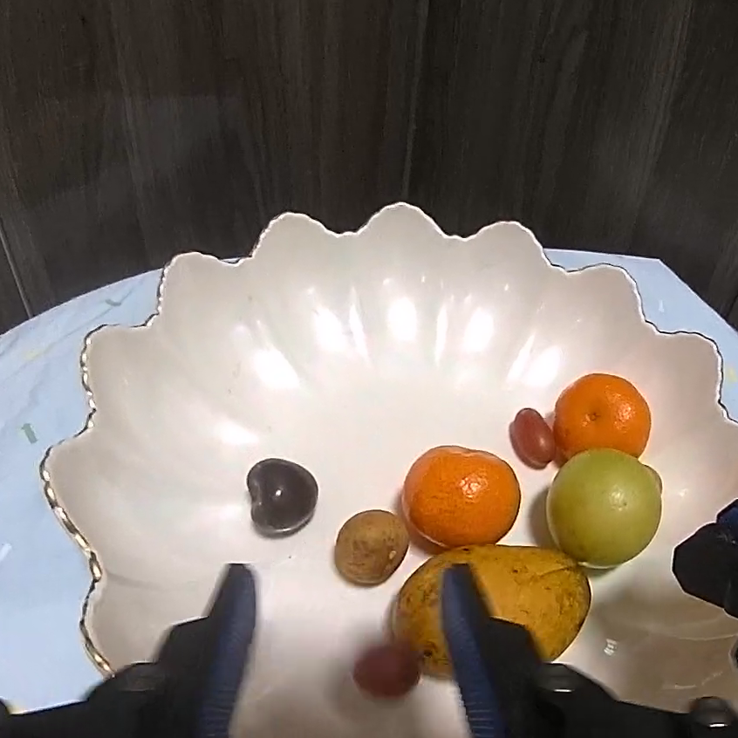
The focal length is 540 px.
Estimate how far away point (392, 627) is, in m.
0.174
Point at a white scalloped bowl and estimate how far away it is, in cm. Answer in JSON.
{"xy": [342, 354], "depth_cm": 27.2}
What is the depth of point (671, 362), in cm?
22.8
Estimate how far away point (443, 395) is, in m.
0.271
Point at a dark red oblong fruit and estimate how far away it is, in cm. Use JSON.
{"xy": [386, 669], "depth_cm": 15.7}
